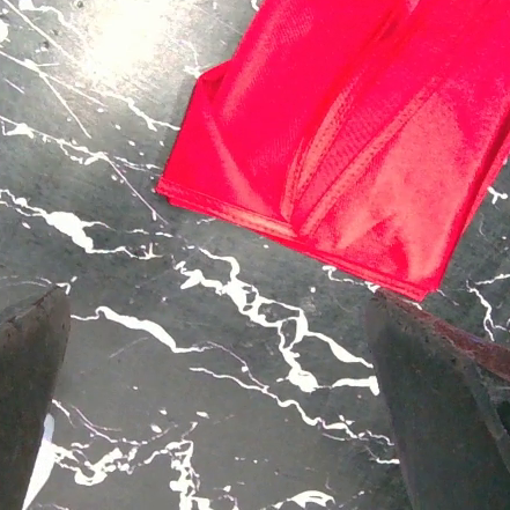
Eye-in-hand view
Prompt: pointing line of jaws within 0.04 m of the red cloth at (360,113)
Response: no

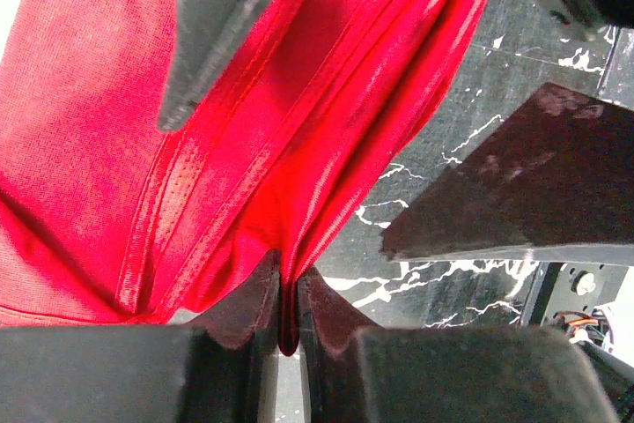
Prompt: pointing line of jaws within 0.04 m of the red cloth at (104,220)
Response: no

